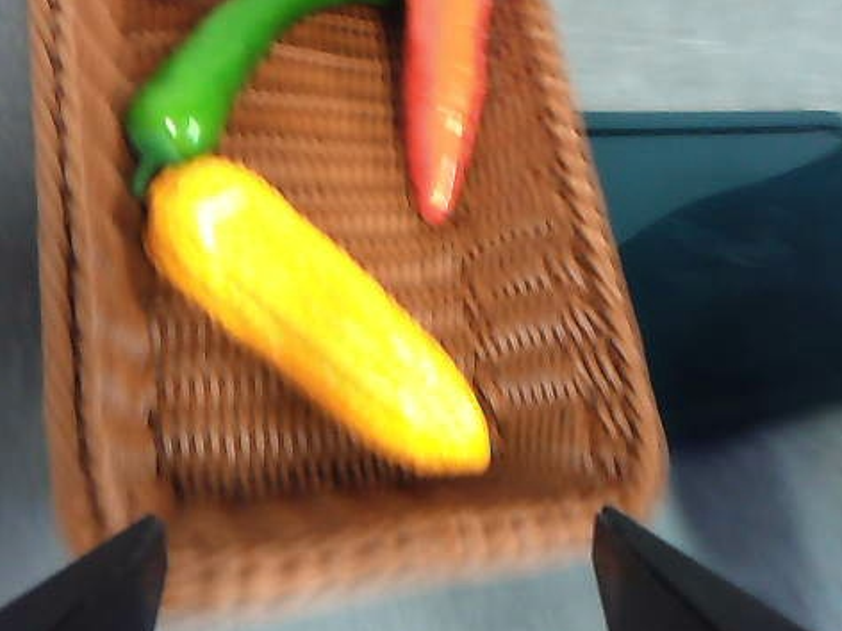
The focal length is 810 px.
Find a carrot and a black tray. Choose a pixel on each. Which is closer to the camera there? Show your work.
Carrot: at (450, 45), depth ≈ 32.8 cm
Black tray: at (762, 268), depth ≈ 42.4 cm
Depths: 32.8 < 42.4
Closer to the camera: carrot
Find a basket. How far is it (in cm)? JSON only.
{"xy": [548, 321], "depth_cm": 31.0}
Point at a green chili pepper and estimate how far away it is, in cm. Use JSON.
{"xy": [229, 61], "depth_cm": 30.1}
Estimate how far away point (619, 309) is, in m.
0.29
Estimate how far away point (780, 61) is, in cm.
49.5
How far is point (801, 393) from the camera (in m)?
0.40
